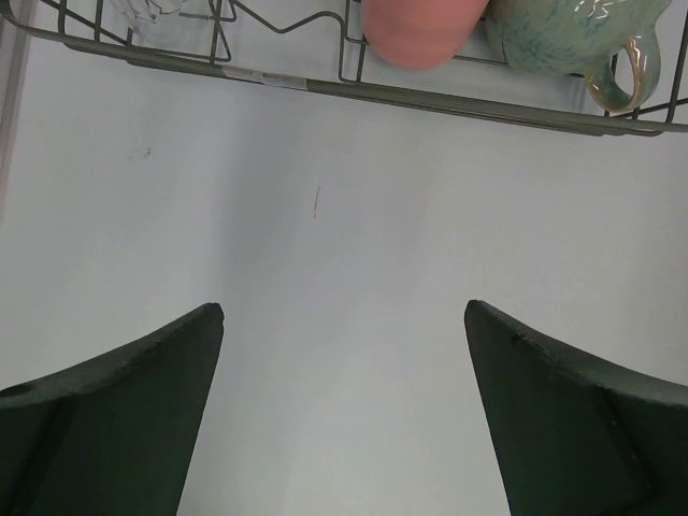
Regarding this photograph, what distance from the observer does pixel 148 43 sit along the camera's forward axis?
0.327m

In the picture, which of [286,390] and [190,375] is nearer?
[190,375]

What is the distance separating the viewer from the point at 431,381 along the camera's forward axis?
13.59 inches

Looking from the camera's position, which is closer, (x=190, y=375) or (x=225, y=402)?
(x=190, y=375)

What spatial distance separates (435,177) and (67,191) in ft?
0.964

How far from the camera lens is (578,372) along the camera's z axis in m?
0.083

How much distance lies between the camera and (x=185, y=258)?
33.5 centimetres

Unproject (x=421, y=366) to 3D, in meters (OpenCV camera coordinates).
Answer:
(0.061, 0.086, 0.344)

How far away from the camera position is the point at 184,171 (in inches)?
13.05

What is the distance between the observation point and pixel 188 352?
119mm

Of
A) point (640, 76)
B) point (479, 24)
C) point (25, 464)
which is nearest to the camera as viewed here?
point (25, 464)

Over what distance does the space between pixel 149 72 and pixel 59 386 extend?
0.319 metres

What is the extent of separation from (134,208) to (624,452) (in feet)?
1.147

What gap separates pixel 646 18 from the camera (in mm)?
241

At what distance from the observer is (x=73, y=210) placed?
33.2cm

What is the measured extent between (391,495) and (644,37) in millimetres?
373

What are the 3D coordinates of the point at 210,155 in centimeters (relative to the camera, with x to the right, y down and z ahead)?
(-10.9, -8.4, 33.1)

